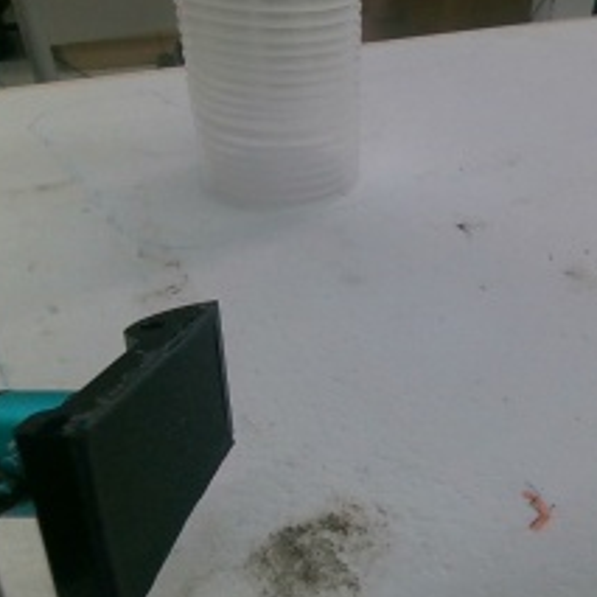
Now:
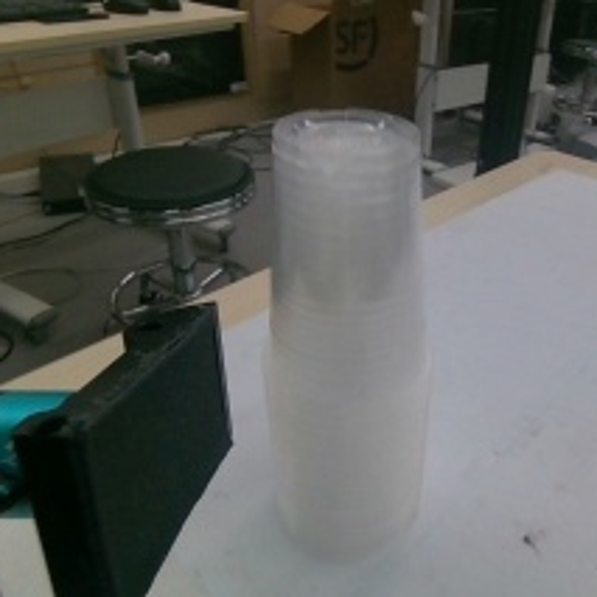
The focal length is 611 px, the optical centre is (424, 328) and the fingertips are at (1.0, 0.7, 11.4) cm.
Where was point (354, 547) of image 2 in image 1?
[265, 202]
